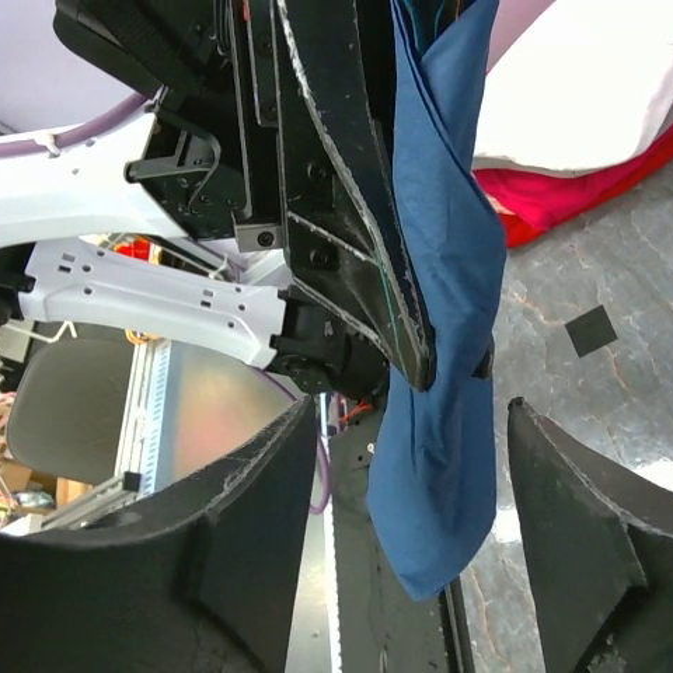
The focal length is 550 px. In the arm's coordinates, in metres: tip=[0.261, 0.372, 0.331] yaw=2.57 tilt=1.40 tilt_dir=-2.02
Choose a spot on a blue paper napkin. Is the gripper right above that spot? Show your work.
Blue paper napkin: at (432, 476)
Going straight down, the gripper lands at: (417, 417)
Offset right in the image ~ -0.004 m
Offset up in the image ~ -0.013 m
Image right, in the arm's axes = (cos(yaw), sin(yaw)) = (cos(2.57), sin(2.57)) = (-0.841, 0.541)
Image up, in the arm's axes = (-sin(yaw), cos(yaw)) = (-0.541, -0.841)
Move = offset right * image right + offset up * image up = -0.004 * (-0.841, 0.541) + (-0.013) * (-0.541, -0.841) = (0.010, 0.009) m
New position = tip + move = (0.261, 0.372) + (0.010, 0.009) = (0.271, 0.381) m
Length of the move = sqrt(0.010**2 + 0.009**2) = 0.013 m
Lined up (within 0.02 m)? 0.013 < 0.02, so yes
